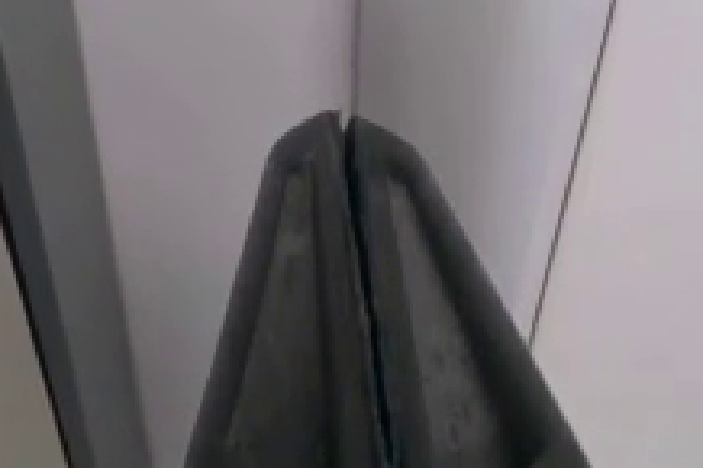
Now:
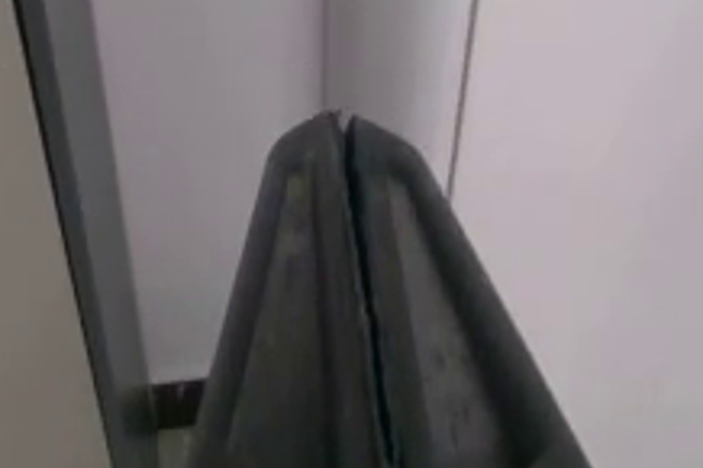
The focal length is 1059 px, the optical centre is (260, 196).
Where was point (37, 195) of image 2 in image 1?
[25, 390]
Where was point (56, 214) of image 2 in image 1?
[49, 408]
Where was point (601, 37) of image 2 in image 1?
out of view
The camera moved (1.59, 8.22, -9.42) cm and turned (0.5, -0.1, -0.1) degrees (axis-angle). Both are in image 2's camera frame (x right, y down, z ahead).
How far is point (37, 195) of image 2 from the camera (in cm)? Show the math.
In image 1: (25, 390)
Lens distortion: small
Without the rotation = (25, 390) rotated by (-0.5, 0.1, 0.1) degrees = (26, 399)
Disparity in y = 399 - 195 = 204 px
Pixels from centre = 399 - 196 = 203 px
Depth = (focal length * move down - pixels from centre * move ahead) / disparity = (1059 * 8.22 - 203 * (-9.42)) / 204 = (8704.98 - (-1912.26)) / 204 = 10617.24 / 204 = 52.0 cm
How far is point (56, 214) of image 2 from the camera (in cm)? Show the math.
In image 1: (49, 408)
Lens distortion: small
Without the rotation = (49, 408) rotated by (-0.5, 0.1, 0.1) degrees = (50, 417)
Disparity in y = 417 - 214 = 203 px
Pixels from centre = 417 - 196 = 221 px
Depth = (focal length * move down - pixels from centre * move ahead) / disparity = (1059 * 8.22 - 221 * (-9.42)) / 203 = (8704.98 - (-2081.82)) / 203 = 10786.8 / 203 = 53.1 cm
